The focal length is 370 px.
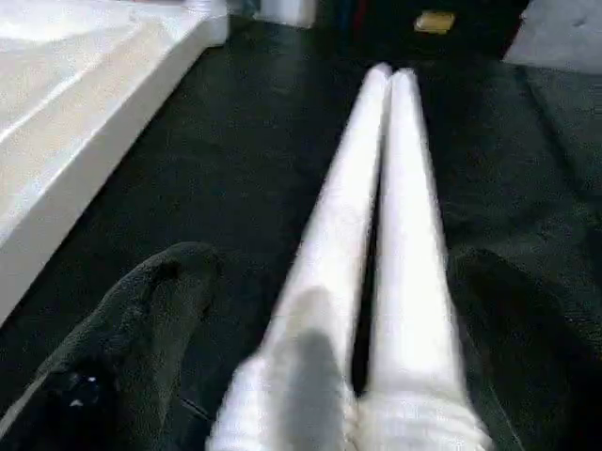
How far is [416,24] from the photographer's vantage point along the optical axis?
0.502 metres

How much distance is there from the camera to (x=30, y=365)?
167 mm

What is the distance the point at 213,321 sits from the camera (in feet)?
0.625

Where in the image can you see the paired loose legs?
(375, 235)
